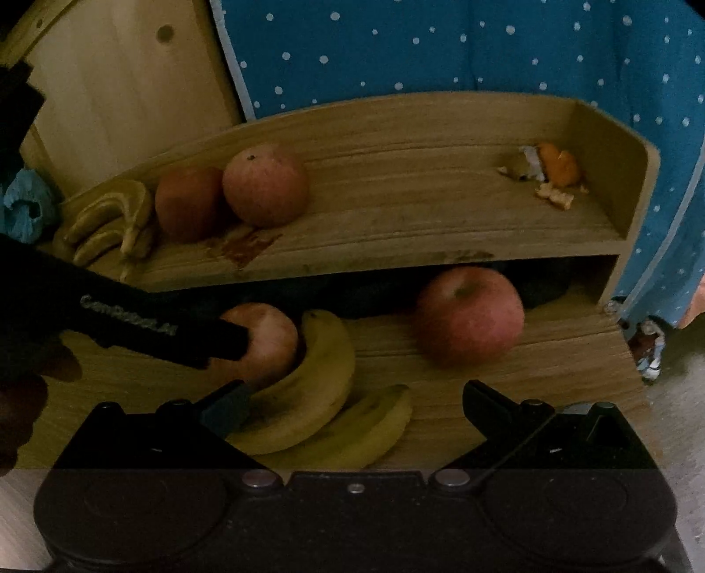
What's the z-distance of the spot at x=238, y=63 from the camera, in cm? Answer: ~20.8 centimeters.
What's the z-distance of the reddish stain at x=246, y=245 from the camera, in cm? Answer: ~23.5 centimeters.
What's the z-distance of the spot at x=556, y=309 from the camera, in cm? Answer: ~22.4 centimeters.
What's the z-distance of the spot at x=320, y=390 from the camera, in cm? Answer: ~17.0 centimeters.
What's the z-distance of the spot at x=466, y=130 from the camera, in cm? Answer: ~22.9 centimeters.
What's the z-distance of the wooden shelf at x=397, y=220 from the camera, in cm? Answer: ~22.0 centimeters.
